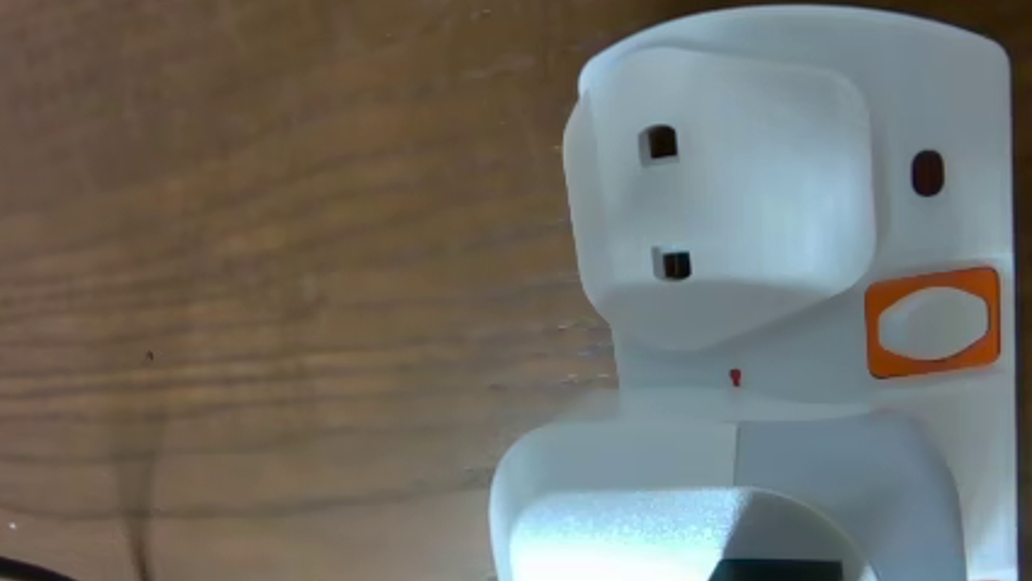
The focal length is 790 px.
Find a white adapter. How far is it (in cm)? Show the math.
Position in the image: (790, 190)
Edge pixels: (557, 421), (1013, 421)
Span in the image = 1013 − 557 = 456 px
Real span ≈ 7.3 cm
Depth = focal length × real span ÷ span in the image = 790 × 7.3 ÷ 456 = 12.6 cm
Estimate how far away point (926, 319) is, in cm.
12.0
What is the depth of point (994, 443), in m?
0.126
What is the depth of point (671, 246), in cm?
12.4
